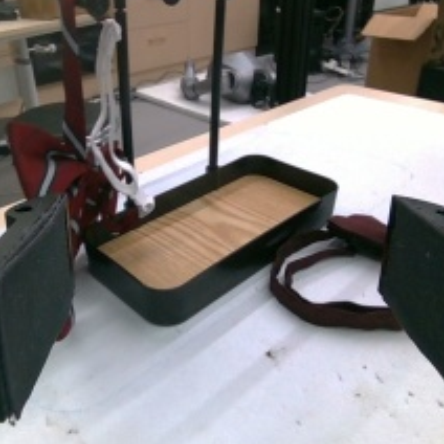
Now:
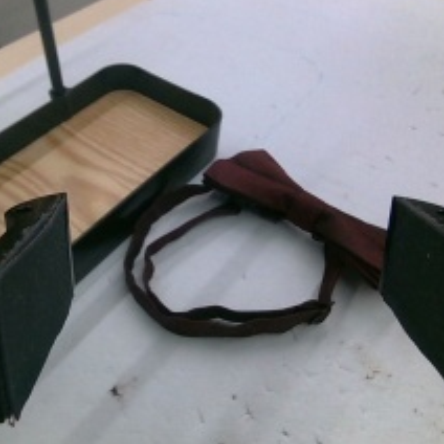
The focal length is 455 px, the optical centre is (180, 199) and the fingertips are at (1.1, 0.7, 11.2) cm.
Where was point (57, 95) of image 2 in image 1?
[211, 169]
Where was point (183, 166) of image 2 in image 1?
[307, 222]
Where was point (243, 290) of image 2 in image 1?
[365, 300]
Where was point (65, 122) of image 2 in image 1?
[215, 191]
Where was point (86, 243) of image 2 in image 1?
[237, 261]
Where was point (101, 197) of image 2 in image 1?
[245, 235]
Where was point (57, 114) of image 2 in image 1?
[209, 185]
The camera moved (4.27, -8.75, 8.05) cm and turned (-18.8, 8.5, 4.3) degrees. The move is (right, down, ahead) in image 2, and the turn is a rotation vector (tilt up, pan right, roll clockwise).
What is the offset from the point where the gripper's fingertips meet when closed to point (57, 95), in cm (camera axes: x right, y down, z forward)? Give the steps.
Same point in image 1: (211, 169)
Lens distortion: small
Corrected for the turn = (211, 169) rotated by (18.8, -8.5, -4.3) degrees = (134, 10)
Disparity in y = 10 - 95 = -85 px
Pixels from centre = 10 - 199 = -189 px
Depth = (focal length * move down - pixels from centre * move ahead) / disparity = (455 * (-8.75) - (-189) * 8.05) / (-85) = (-3981.25 - (-1521.45)) / (-85) = -2459.8 / (-85) = 28.9 cm
Right of the camera = (x - centre x) * depth / focal length = (57 - 180) * 28.9 / 455 = -7.8 cm
Down from the camera = (y - centre y) * depth / focal length = (95 - 199) * 28.9 / 455 = -6.6 cm
From the fingertips = (right, down, depth) - fingertips = (-7.8, -6.6, 28.9) - (1.1, 0.7, 11.2) = (-8.9, -7.3, 17.7) cm
Is that point where the fingertips would close? no
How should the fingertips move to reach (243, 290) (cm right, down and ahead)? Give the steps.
Same point in image 1: (365, 300)
Lens distortion: small
Corrected for the turn = (365, 300) rotated by (18.8, -8.5, -4.3) degrees = (289, 137)
Disparity in y = 137 - 290 = -153 px
Pixels from centre = 137 - 199 = -62 px
Depth = (focal length * move down - pixels from centre * move ahead) / disparity = (455 * (-8.75) - (-62) * 8.05) / (-153) = (-3981.25 - (-499.1)) / (-153) = -3482.15 / (-153) = 22.8 cm
Right of the camera = (x - centre x) * depth / focal length = (243 - 180) * 22.8 / 455 = 3.2 cm
Down from the camera = (y - centre y) * depth / focal length = (290 - 199) * 22.8 / 455 = 4.6 cm
From the fingertips = (right, down, depth) - fingertips = (3.2, 4.6, 22.8) - (1.1, 0.7, 11.2) = (2.1, 3.9, 11.6) cm
Is that point where the fingertips would close? no
